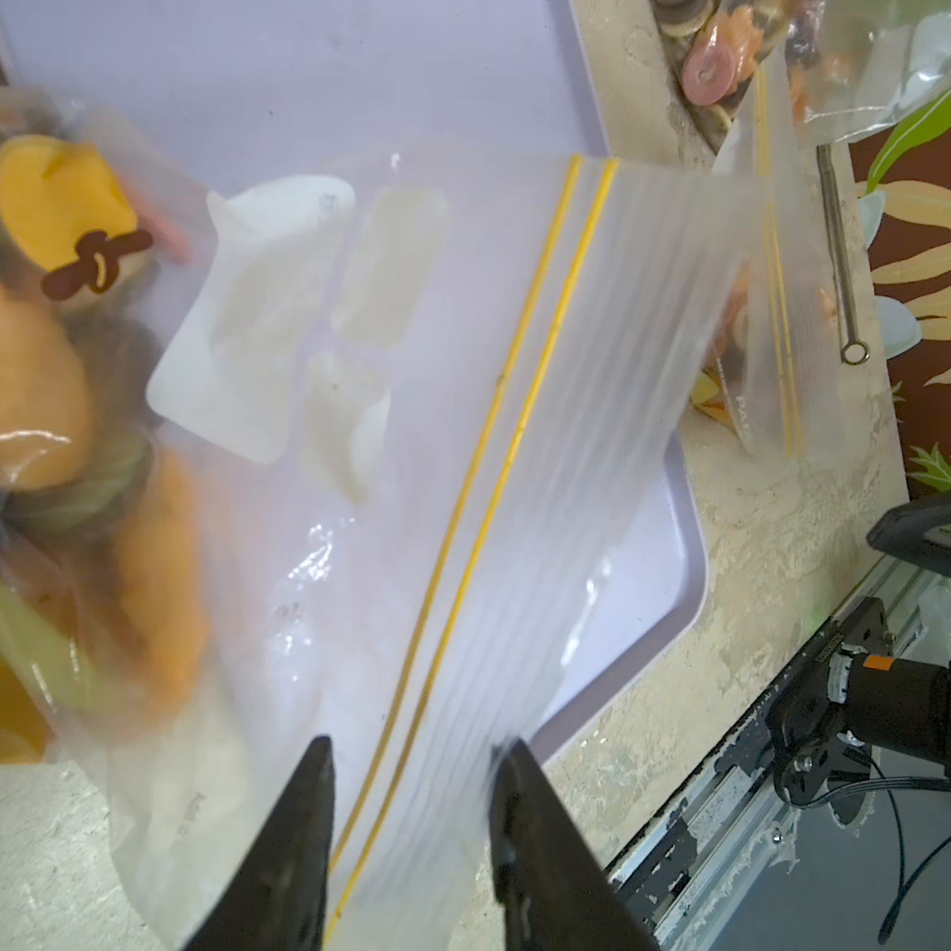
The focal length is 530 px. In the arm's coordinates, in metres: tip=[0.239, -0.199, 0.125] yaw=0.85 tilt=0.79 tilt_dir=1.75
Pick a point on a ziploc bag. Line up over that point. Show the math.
Ziploc bag: at (771, 364)
Going straight down, the gripper lands at: (248, 656)
Gap right in the picture ≈ 0.247 m
Gap up in the picture ≈ 0.122 m
Picture right, in the arm's axes = (cos(yaw), sin(yaw)) = (cos(0.85), sin(0.85)) = (0.660, 0.751)
Picture up, in the arm's axes = (-sin(yaw), cos(yaw)) = (-0.751, 0.660)
Move = gap right × picture right + gap up × picture up = 0.247 × (0.660, 0.751) + 0.122 × (-0.751, 0.660) = (0.071, 0.266) m
New position = tip + move = (0.239, -0.199) + (0.071, 0.266) = (0.310, 0.067) m
Length of the move = √(0.071² + 0.266²) = 0.275 m
Lined up before moving (within 0.02 m)? 0.275 ≥ 0.02, so no
